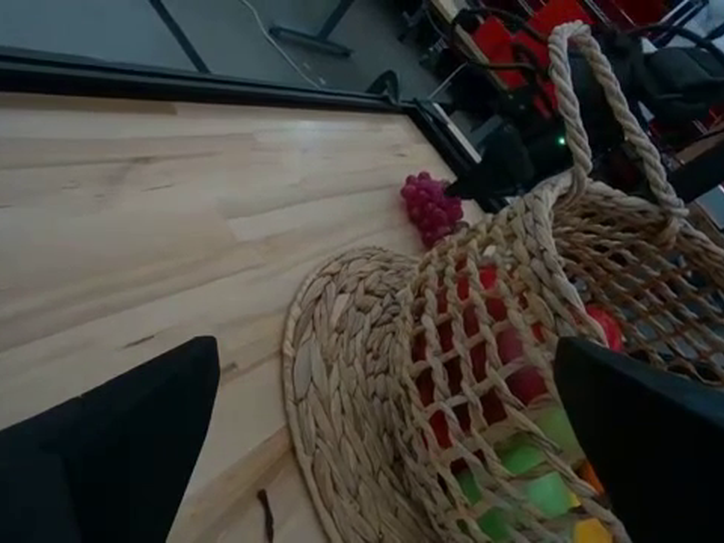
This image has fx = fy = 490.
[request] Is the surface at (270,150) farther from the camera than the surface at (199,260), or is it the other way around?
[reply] The surface at (270,150)
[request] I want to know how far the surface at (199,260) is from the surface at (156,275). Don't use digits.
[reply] Four centimetres
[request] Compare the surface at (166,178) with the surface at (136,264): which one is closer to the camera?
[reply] The surface at (136,264)
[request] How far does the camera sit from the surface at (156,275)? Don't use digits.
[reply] Thirty-one centimetres
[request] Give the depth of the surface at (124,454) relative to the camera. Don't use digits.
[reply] Seven centimetres
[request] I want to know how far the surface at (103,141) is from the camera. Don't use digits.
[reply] Thirty-five centimetres
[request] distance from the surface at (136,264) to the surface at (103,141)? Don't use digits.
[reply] Eleven centimetres
